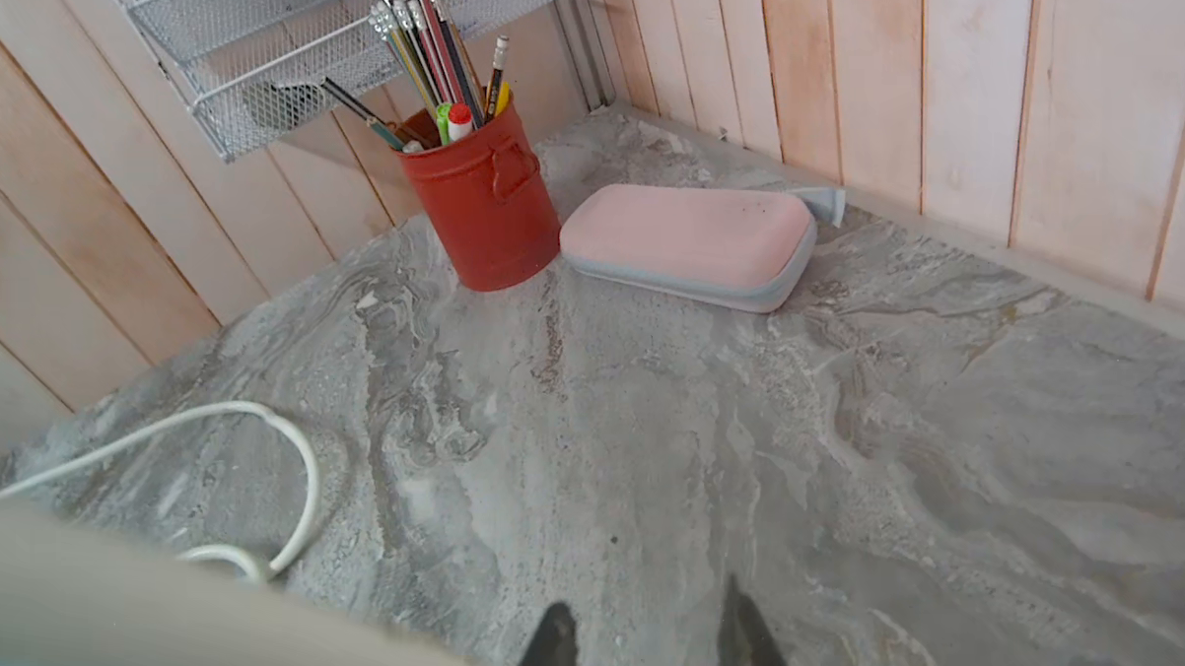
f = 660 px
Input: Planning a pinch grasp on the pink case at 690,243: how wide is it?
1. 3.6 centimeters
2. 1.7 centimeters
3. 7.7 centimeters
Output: 3.
